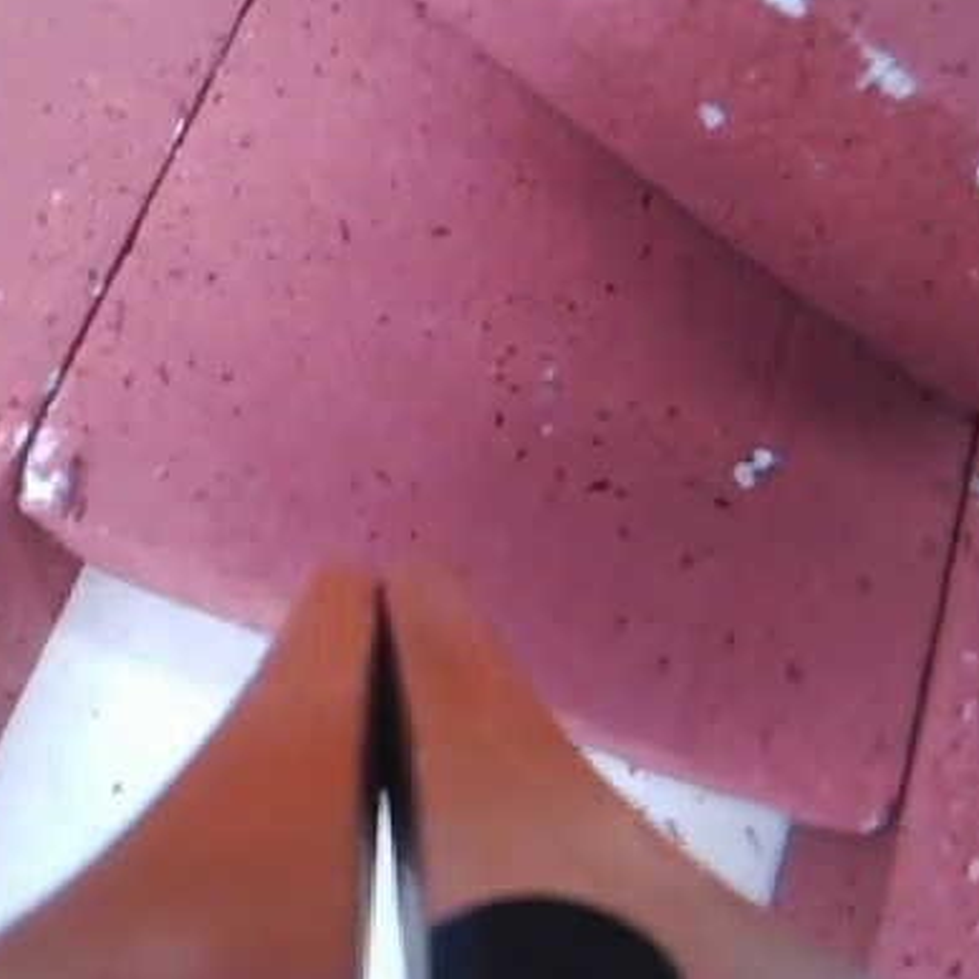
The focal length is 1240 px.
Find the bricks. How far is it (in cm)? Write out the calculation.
Pixel: (473, 329)
Endpoints: (153, 209), (934, 600)
Apparent span = √((934 − 153)² + (600 − 209)²) = 873 px
True span ≈ 11.8 cm
Distance = focal length × true span ÷ apparent span = 1240 × 11.8 ÷ 873 = 16.8 cm
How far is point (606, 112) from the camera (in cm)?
17.5
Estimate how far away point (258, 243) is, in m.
0.179
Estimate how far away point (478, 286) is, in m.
0.177
